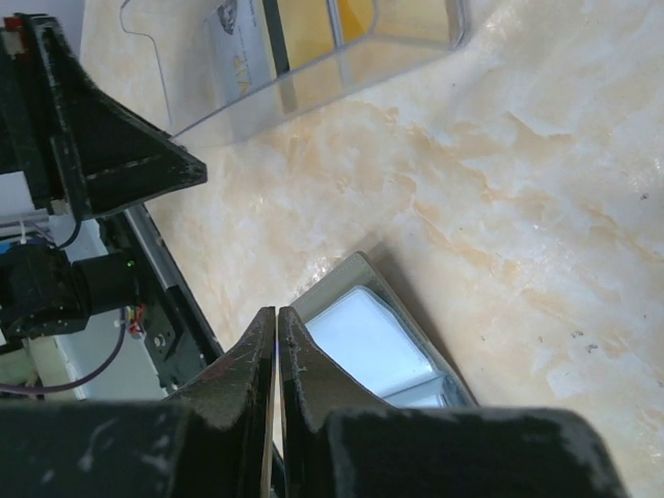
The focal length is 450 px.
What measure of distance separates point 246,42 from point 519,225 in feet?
0.686

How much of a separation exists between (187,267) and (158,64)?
185 mm

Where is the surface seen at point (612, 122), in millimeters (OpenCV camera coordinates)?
(98, -44, 167)

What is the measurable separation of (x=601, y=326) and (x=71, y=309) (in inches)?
17.18

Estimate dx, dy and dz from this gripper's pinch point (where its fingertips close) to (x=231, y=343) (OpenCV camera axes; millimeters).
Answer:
(-71, 62, 242)

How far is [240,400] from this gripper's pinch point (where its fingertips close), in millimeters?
76

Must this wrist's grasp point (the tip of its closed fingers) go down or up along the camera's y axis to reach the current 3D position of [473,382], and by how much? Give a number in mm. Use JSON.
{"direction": "down", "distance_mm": 44}

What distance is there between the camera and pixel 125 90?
0.441 metres

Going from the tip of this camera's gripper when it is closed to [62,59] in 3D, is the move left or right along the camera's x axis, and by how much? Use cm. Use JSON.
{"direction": "left", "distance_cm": 11.1}

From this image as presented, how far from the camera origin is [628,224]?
17.0 cm

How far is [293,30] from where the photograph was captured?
0.830 feet

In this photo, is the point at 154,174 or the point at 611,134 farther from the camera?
the point at 154,174

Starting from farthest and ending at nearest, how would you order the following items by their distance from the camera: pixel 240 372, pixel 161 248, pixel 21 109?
1. pixel 161 248
2. pixel 21 109
3. pixel 240 372

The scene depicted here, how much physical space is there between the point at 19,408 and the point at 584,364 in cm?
20.5

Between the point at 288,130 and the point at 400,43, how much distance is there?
9.2 centimetres

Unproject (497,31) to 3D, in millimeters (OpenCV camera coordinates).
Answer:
(66, -87, 187)

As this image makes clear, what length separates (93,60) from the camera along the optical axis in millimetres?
483

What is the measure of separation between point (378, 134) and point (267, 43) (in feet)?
0.331

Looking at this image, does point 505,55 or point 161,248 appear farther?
point 161,248

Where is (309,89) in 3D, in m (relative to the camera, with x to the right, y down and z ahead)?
(-0.014, -0.093, 0.261)

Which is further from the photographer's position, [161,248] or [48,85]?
[161,248]

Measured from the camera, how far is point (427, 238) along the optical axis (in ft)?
0.752

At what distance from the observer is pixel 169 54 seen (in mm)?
366

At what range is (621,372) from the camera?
7.13 inches

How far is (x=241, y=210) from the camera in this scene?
1.107 ft

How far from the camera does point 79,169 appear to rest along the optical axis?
21.8cm

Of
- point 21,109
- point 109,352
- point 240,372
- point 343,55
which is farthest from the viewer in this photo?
point 109,352
